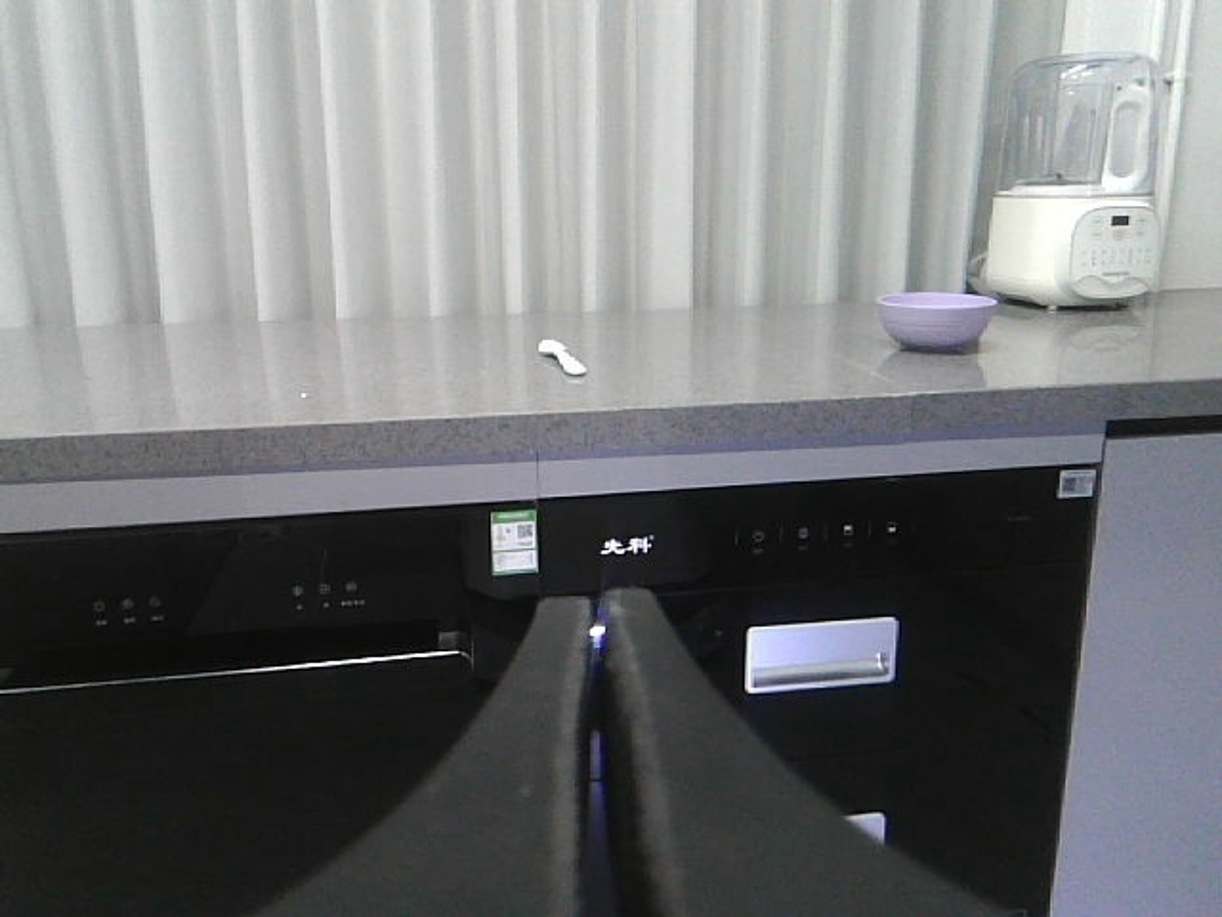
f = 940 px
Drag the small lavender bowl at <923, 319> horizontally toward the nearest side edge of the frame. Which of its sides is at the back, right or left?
Left
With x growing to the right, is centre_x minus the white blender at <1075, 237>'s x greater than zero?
No
